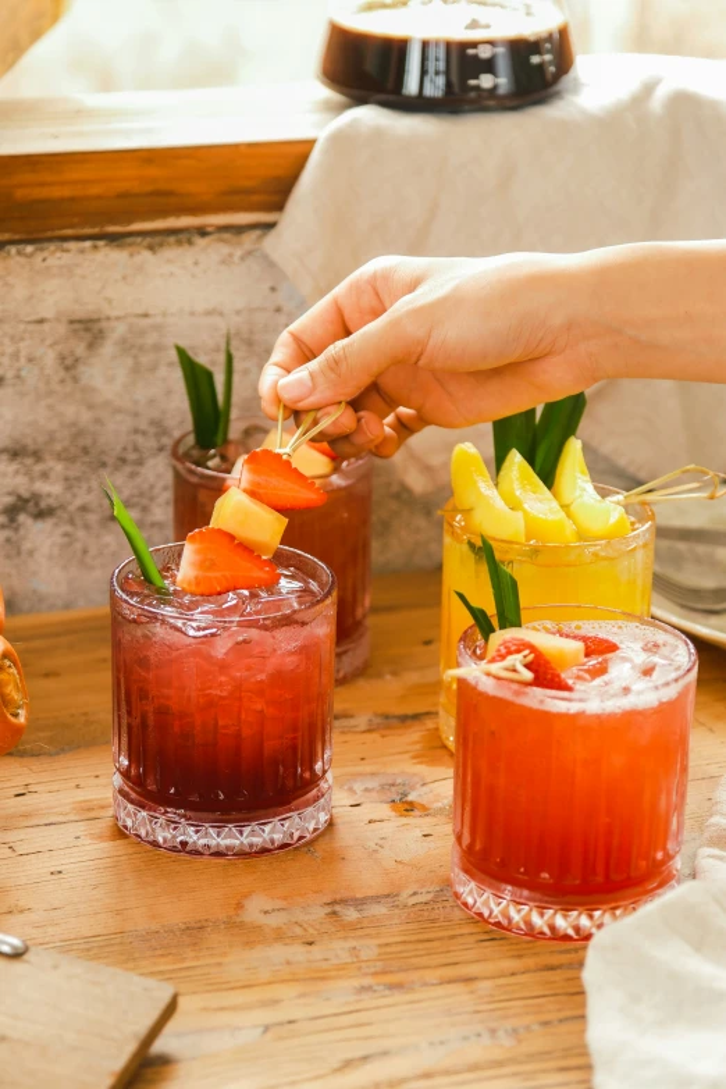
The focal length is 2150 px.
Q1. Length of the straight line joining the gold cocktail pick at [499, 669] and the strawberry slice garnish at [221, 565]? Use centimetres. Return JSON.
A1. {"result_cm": 12.8}

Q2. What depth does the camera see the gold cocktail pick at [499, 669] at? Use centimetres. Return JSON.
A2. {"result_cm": 74.1}

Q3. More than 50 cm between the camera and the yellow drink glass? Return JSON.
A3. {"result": true}

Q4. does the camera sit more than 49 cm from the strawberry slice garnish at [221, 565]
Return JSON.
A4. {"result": true}

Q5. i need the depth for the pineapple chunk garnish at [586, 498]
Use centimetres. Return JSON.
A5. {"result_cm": 88.3}

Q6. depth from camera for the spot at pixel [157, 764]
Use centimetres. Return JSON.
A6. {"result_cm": 80.6}

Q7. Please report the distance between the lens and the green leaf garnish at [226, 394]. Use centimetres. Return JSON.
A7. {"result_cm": 96.2}

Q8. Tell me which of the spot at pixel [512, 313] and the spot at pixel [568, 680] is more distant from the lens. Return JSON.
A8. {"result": "spot at pixel [512, 313]"}

